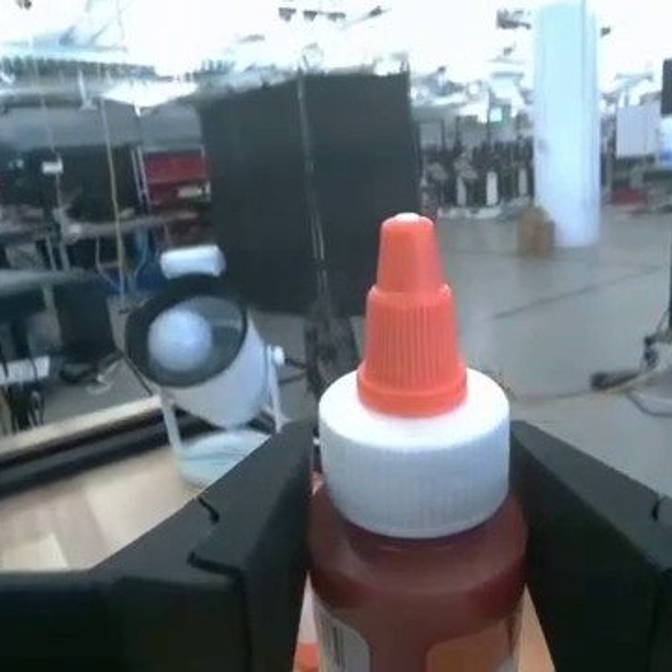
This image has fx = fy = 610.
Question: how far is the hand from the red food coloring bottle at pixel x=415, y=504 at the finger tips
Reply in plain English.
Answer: The straight-line distance between the gripper tips and the red food coloring bottle at pixel x=415, y=504 is 29 mm.

